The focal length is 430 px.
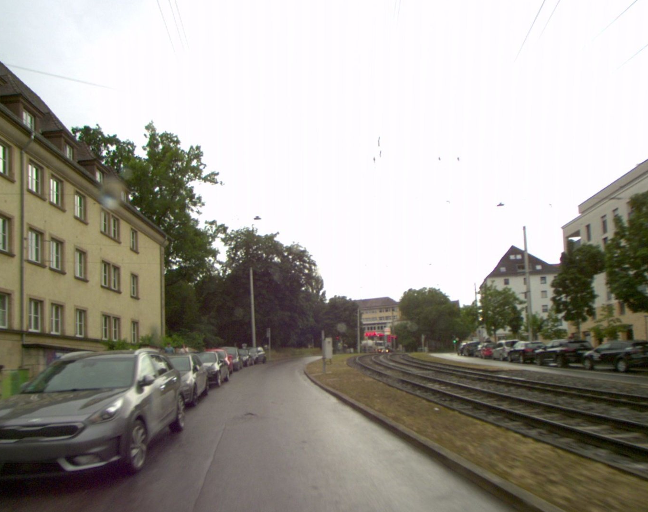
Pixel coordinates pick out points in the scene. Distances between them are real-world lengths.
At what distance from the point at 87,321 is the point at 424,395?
23.6 metres

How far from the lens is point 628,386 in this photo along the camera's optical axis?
1430cm

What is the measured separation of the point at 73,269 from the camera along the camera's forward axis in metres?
26.4

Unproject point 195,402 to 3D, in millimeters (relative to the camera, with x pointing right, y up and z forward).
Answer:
(-3401, -3805, 10655)

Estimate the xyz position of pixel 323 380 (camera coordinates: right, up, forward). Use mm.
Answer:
(-88, -5092, 17179)

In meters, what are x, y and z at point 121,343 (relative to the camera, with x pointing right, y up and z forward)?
(-13.08, -5.51, 26.50)

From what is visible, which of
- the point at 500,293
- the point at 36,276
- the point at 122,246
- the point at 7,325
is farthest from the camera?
the point at 500,293

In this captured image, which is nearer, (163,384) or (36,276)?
(163,384)

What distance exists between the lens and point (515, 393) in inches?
487

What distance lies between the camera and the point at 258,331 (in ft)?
194

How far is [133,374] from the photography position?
586 centimetres

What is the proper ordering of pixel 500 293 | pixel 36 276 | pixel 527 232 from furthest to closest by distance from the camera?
pixel 500 293 → pixel 527 232 → pixel 36 276

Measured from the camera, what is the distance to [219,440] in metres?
7.23

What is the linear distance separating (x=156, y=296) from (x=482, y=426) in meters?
36.2

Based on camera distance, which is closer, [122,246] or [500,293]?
[122,246]

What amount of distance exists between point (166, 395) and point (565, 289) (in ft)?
102

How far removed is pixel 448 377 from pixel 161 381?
1391 centimetres

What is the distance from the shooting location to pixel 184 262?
149 ft

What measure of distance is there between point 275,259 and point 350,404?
5070 centimetres

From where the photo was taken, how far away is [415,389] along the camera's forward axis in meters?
13.5

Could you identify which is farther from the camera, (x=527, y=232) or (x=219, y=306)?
(x=219, y=306)

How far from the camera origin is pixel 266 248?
57.3 meters

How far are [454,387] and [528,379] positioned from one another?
4967mm
